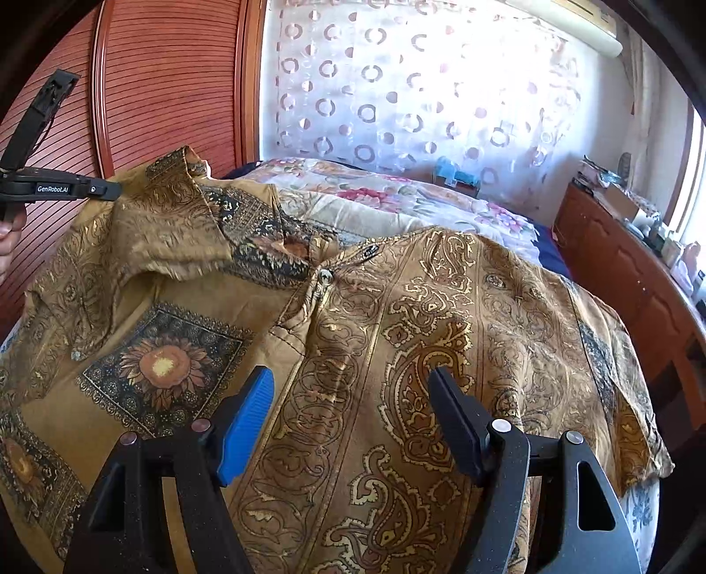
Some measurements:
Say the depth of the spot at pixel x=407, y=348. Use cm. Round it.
17cm
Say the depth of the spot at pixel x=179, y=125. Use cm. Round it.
67cm
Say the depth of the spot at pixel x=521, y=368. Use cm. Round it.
15cm
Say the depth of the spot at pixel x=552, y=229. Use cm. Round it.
163cm
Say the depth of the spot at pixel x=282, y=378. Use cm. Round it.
14cm
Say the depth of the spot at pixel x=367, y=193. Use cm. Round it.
105cm
